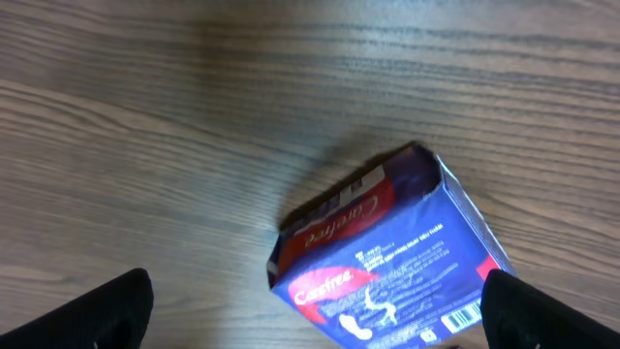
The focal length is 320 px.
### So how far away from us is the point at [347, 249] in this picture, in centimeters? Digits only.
17.7

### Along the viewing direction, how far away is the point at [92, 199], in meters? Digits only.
0.229

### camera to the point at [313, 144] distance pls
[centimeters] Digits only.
20.8

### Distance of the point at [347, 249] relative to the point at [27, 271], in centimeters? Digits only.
27.6

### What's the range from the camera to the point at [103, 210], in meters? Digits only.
0.233

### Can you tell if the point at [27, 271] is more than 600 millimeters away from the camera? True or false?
False

